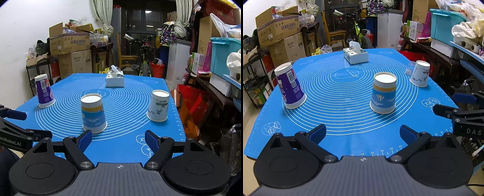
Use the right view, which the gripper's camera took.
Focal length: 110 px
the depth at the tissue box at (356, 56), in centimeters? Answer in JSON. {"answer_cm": 49.1}
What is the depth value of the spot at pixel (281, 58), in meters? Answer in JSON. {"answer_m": 0.878}
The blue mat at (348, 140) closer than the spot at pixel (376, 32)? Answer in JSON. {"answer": true}
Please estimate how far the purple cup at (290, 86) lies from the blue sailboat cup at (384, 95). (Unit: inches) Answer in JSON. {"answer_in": 9.9}
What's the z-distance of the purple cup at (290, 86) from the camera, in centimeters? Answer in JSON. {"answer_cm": 26.2}
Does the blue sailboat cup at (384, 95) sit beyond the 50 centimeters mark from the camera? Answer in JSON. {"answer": false}
